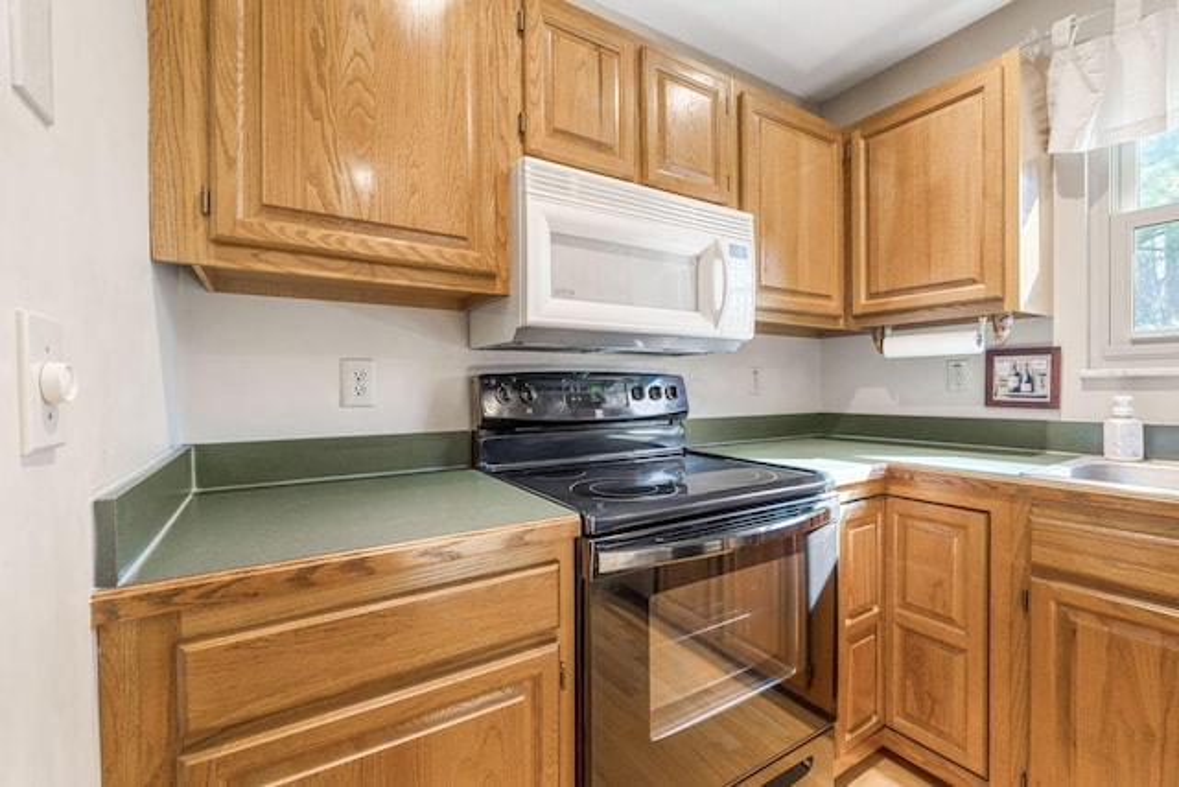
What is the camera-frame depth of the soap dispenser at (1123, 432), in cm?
152.1
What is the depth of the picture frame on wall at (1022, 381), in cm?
176.6
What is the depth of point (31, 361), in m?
0.481
